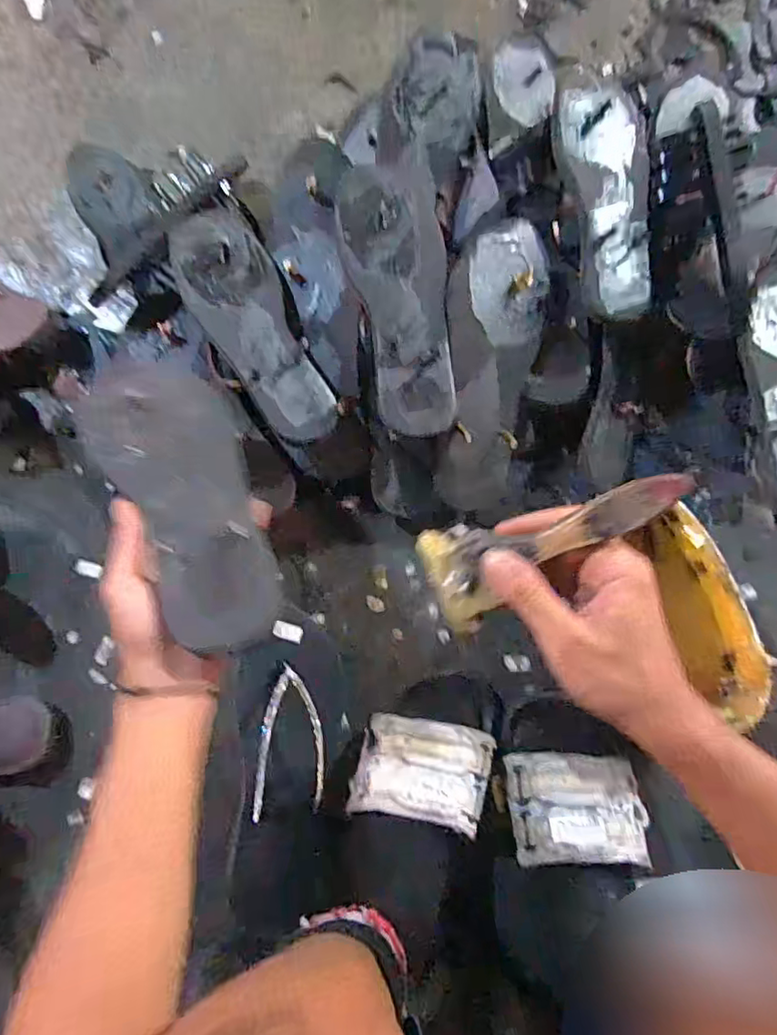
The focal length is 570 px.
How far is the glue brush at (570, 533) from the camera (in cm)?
31.4
